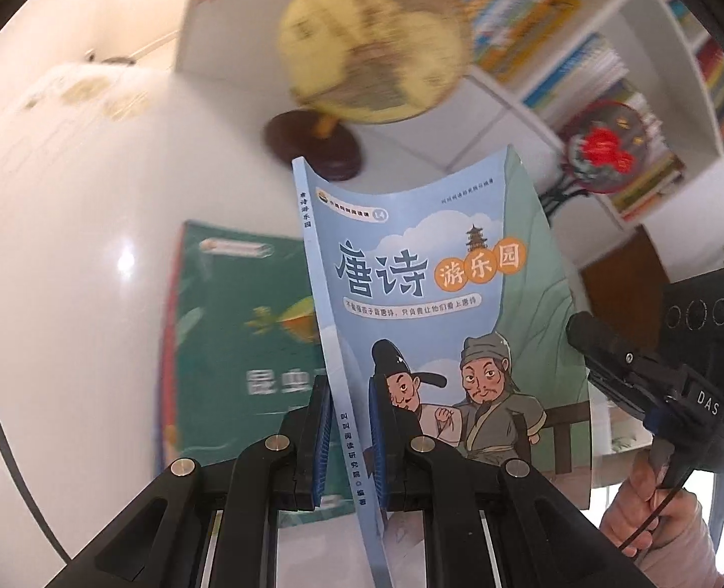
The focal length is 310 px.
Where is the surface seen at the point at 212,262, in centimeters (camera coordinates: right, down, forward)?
(-11.1, -2.5, 21.1)

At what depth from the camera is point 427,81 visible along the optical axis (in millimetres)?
224

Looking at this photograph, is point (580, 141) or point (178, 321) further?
point (580, 141)

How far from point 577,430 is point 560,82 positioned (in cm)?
54.1

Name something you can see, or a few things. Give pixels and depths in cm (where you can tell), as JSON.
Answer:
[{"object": "yellow globe", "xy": [373, 44], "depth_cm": 18.4}, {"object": "blue Tang-poetry book", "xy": [433, 311], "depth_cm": 16.0}, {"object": "white table", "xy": [76, 270]}, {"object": "green book", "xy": [237, 331], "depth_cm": 20.1}]

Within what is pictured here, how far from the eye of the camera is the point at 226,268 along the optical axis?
0.707 feet

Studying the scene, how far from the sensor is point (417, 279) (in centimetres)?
16.6

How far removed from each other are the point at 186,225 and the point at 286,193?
0.130 meters

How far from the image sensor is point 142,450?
5.79 inches

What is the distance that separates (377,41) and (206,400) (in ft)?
0.952

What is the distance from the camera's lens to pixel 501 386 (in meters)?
0.143

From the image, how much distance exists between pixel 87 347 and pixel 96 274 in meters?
0.061

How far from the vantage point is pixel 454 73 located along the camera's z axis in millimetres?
232

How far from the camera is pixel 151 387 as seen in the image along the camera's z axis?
0.171m

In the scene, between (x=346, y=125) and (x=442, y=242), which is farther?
(x=346, y=125)

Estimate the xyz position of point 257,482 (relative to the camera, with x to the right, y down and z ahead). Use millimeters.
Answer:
(-24, 44, 59)

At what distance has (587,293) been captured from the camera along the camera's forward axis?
0.663 meters

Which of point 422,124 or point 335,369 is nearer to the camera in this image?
point 335,369
